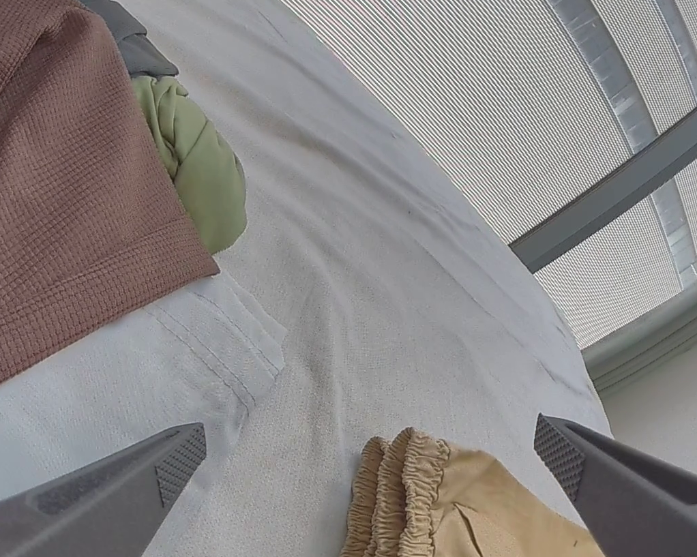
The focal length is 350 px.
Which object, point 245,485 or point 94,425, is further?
point 245,485

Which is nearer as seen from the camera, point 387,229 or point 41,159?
point 41,159

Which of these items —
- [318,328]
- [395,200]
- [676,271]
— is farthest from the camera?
[676,271]

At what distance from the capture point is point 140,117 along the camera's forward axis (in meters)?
0.155

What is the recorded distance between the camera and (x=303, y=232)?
308 mm

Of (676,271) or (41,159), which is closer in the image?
(41,159)

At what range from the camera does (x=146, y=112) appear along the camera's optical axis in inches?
6.78

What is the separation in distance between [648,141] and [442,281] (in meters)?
1.353

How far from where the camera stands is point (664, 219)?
1.160 meters

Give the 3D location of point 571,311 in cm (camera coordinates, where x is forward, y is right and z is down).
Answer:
(151.2, 106.3, 17.5)

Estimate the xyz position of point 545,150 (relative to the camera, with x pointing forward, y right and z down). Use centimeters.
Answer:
(116.4, 74.3, -47.7)

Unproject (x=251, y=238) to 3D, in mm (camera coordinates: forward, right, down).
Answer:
(256, -72, -29)

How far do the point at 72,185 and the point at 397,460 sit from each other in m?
0.207

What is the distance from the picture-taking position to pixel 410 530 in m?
0.152

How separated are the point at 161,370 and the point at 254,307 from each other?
0.258ft

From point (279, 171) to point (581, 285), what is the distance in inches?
61.91

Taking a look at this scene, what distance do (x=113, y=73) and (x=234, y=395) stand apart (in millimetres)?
169

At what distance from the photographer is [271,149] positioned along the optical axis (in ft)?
1.104

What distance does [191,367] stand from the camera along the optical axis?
0.144 metres

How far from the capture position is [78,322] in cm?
10.9

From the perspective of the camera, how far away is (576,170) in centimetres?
120.5

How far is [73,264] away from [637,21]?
5.158ft

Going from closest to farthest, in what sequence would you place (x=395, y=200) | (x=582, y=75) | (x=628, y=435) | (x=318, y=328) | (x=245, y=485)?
(x=245, y=485)
(x=318, y=328)
(x=395, y=200)
(x=582, y=75)
(x=628, y=435)
